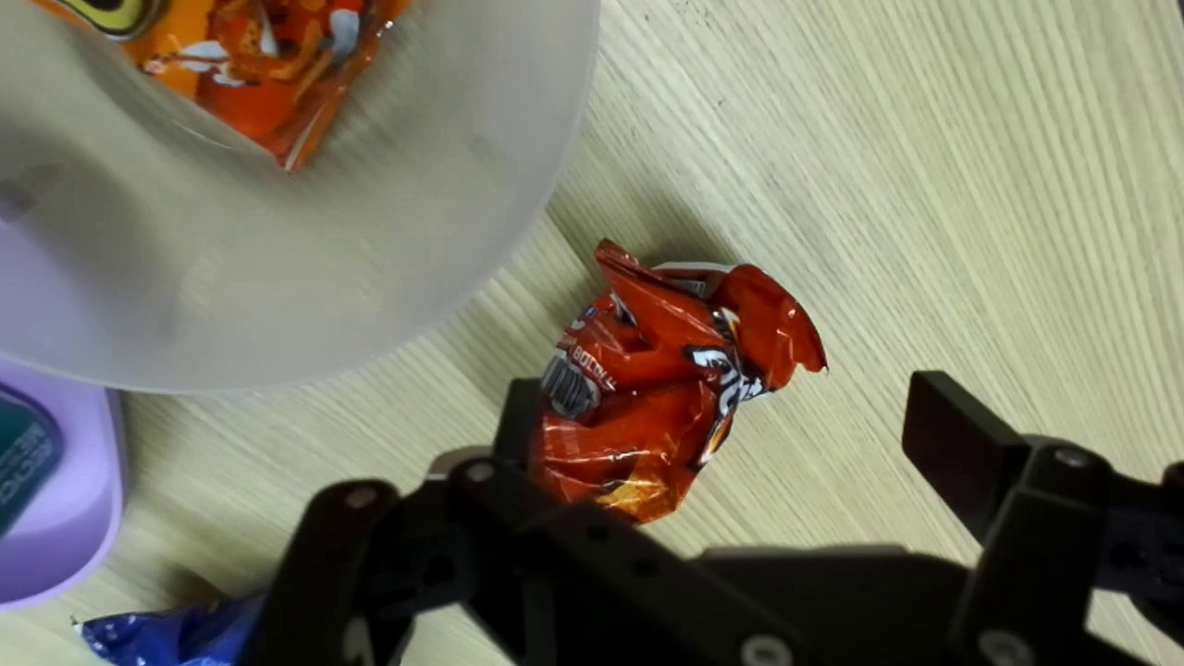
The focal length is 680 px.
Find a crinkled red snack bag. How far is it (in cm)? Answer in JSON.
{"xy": [692, 339], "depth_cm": 23.9}
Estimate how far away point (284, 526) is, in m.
0.31
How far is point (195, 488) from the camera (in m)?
0.30
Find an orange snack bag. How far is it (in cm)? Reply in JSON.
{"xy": [265, 58], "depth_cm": 19.7}
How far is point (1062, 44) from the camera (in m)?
0.27
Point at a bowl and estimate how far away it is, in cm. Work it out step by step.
Location: (211, 274)
Endpoints: (39, 196), (548, 196)
Span in the image = 548 − 39 = 509 px
Actual span ≈ 14.7 cm
Distance from the camera = focal length × actual span / span in the image = 680 × 14.7 / 509 = 19.6 cm
